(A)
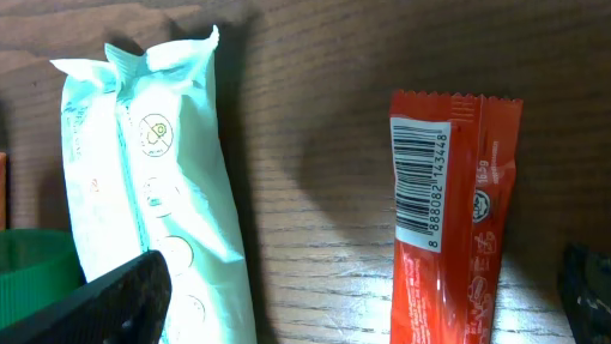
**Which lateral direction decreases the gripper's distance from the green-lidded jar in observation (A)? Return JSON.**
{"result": "left"}

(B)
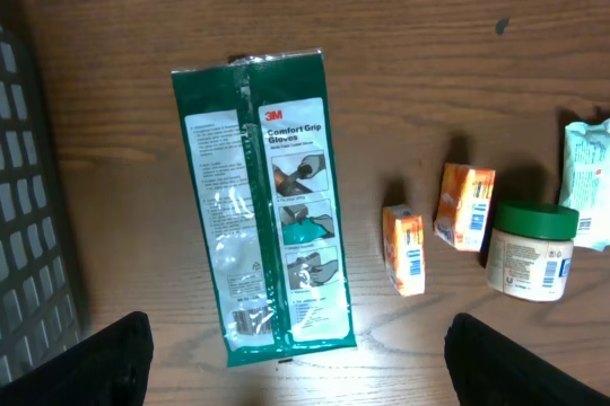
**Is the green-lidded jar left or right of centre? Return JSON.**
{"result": "right"}

